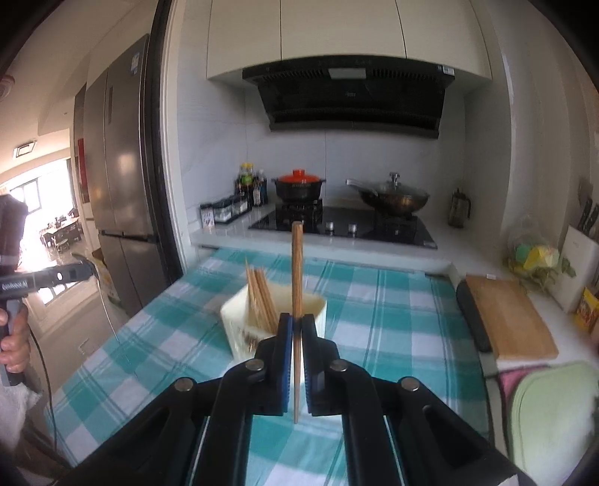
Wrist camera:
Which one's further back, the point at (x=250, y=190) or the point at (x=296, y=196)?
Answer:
My answer is the point at (x=250, y=190).
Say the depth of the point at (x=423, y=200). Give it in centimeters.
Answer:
80.9cm from the camera.
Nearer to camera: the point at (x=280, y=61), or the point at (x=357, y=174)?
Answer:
The point at (x=280, y=61) is closer.
